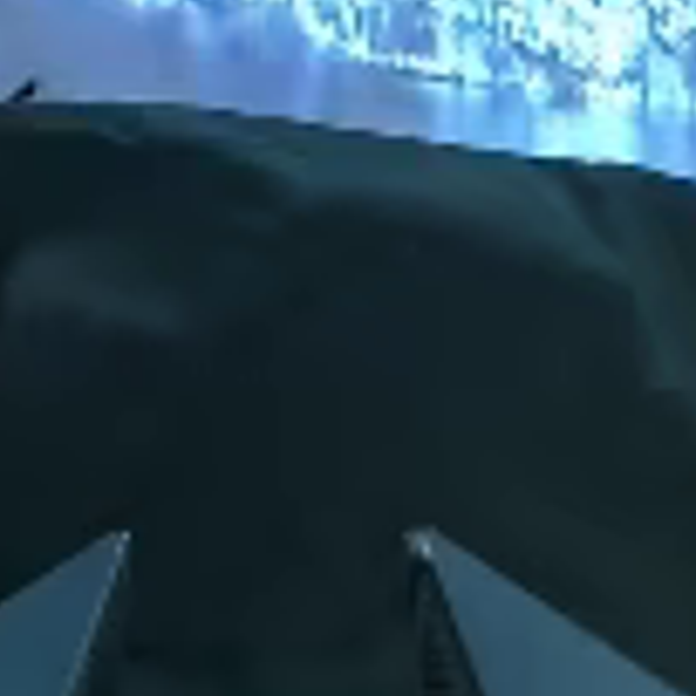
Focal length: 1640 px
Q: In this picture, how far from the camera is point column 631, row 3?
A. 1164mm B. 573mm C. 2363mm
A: B.
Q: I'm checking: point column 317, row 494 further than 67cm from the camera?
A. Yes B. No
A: B.
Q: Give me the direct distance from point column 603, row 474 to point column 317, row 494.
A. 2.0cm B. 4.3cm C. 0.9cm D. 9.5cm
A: D.
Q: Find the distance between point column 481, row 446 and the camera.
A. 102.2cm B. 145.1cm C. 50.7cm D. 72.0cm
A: C.
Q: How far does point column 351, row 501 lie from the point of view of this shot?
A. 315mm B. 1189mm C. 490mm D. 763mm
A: C.
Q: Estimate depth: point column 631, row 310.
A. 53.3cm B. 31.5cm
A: A.
